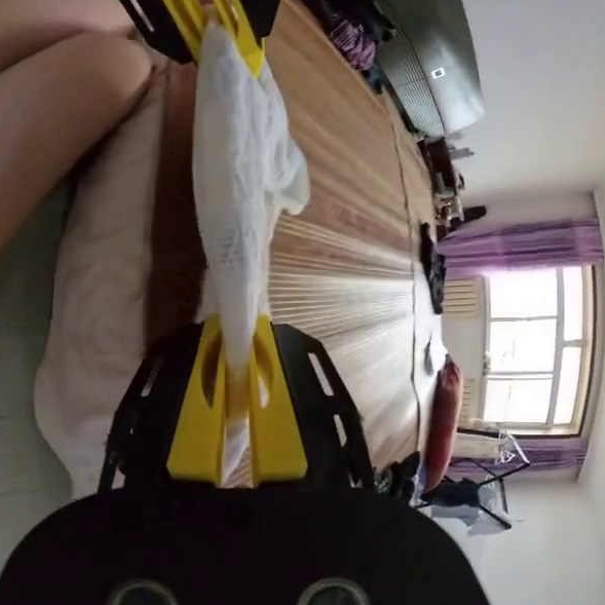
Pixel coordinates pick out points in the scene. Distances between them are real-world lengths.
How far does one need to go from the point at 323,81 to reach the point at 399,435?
5.272ft

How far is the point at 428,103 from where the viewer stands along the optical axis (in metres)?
2.344

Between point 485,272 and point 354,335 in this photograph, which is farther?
point 485,272

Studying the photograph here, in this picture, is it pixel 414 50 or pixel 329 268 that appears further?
pixel 414 50

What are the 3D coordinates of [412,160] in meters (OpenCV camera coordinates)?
(0.935, -1.104, 2.137)

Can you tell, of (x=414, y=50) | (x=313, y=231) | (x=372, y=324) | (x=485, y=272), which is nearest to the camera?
(x=313, y=231)

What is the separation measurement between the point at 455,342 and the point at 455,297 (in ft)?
3.209

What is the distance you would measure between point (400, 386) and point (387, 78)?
233.2cm

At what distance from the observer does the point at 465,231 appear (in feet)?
18.799

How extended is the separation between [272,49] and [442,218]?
3.901 metres

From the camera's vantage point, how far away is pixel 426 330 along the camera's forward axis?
6.691 ft

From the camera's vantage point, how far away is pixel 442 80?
2.018m

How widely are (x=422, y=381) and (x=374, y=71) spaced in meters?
1.939

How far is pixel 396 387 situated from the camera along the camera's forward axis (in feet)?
4.580

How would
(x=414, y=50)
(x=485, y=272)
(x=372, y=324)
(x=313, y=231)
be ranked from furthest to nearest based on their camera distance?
(x=485, y=272)
(x=414, y=50)
(x=372, y=324)
(x=313, y=231)

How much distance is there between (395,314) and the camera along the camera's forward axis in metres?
1.369

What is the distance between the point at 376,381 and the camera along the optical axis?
1148mm

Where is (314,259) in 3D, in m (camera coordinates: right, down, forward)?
(0.035, -0.113, 0.766)

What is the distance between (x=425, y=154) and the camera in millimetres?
3099

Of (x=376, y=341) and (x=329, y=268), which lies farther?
(x=376, y=341)

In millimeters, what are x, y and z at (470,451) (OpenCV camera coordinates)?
(3002, 2512, 4311)

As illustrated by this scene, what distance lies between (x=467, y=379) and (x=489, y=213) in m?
3.523

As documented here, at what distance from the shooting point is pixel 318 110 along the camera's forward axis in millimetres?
843
